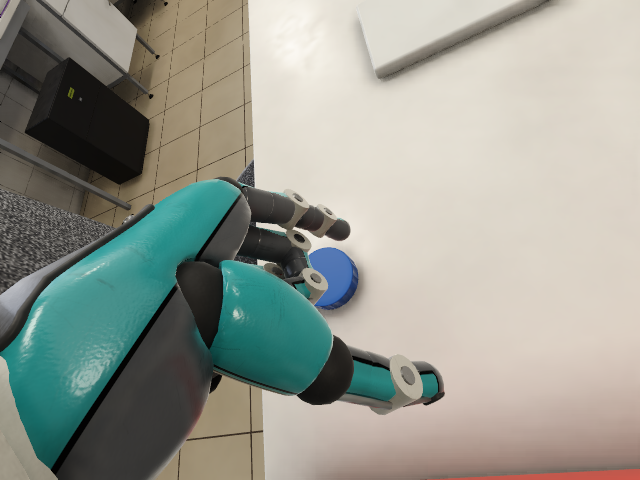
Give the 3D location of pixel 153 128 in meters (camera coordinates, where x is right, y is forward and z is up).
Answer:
(-1.138, 2.283, 0.762)

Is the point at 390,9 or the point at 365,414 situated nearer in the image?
the point at 365,414

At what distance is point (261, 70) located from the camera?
537mm

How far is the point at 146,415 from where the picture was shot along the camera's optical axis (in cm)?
4.4

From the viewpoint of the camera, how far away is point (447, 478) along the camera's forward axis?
0.24 metres

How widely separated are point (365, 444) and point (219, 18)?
295.0 centimetres

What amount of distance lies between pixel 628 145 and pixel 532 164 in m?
0.07

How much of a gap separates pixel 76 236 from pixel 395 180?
50.4cm

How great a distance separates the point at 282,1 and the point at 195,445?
1.43 metres

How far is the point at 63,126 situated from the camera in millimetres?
1726

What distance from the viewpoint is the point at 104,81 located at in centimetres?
230.4

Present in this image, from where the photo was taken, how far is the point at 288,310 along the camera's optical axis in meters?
0.06

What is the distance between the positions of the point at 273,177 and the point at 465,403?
32.3 cm

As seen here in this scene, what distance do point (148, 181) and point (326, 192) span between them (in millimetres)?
2012

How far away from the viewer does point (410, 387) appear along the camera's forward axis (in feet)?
0.26

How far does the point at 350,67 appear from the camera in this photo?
1.480 feet

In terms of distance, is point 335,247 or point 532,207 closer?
point 532,207

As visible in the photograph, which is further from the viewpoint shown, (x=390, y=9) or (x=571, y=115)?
(x=390, y=9)

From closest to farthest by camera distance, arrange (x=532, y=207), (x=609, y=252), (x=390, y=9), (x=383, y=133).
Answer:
1. (x=609, y=252)
2. (x=532, y=207)
3. (x=383, y=133)
4. (x=390, y=9)

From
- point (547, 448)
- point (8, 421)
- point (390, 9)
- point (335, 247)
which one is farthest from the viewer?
point (390, 9)

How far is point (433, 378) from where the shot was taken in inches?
3.50

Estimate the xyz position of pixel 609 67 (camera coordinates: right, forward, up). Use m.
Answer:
(0.264, 0.305, 0.157)

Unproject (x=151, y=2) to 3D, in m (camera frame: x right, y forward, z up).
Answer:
(-1.607, 3.187, 2.266)
